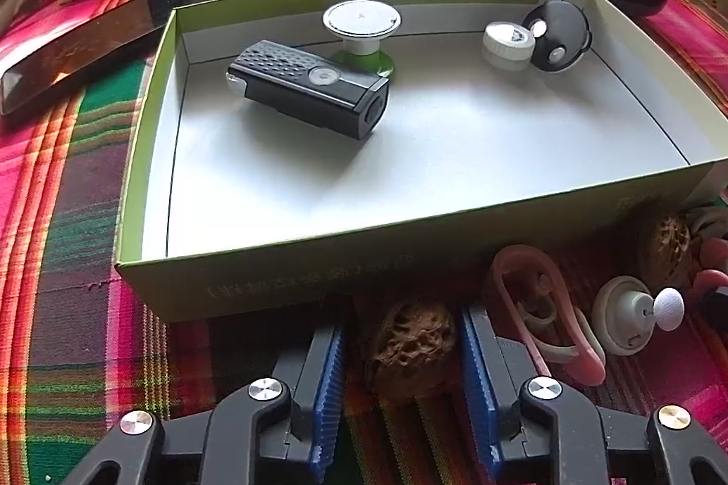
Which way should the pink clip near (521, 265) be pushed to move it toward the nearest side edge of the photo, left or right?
right
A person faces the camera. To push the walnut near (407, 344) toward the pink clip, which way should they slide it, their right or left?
left
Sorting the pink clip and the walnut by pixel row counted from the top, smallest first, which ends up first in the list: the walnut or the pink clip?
the pink clip
